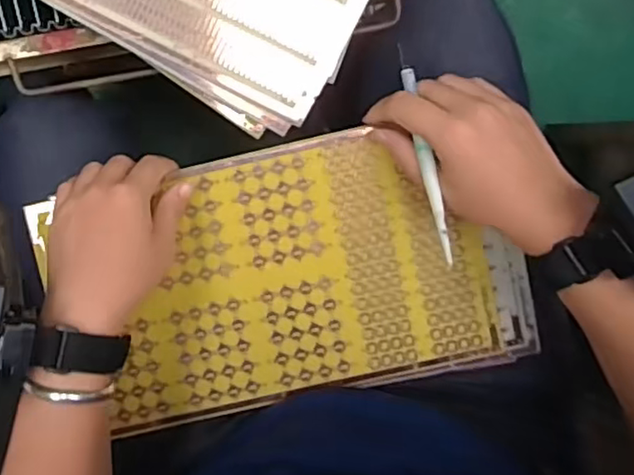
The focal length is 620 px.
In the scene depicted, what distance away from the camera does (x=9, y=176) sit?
0.467 metres

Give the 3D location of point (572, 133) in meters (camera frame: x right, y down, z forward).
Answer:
(0.351, -0.148, 0.926)

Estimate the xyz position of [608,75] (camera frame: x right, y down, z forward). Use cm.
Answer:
(46.4, -26.4, 107.3)

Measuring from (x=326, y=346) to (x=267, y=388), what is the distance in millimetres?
54

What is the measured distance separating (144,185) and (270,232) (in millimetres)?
105

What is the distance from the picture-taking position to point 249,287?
18.22 inches

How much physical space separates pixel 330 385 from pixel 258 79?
23.8cm

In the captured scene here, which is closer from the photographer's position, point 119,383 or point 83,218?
point 83,218

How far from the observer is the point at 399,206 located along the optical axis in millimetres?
471

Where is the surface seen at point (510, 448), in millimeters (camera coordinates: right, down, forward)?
(126, 141, 446)

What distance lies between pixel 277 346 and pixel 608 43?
864 mm

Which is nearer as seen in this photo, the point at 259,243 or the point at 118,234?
the point at 118,234

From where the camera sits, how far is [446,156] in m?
0.410

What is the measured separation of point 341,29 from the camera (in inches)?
18.74

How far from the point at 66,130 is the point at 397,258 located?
271 millimetres

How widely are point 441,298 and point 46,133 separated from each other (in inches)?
12.74

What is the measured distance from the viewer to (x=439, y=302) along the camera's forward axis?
48.0 cm

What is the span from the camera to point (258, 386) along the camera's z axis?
47.2 centimetres

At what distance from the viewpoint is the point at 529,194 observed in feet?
1.298

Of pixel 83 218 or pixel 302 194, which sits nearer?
pixel 83 218

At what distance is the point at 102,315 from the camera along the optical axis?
1.179ft
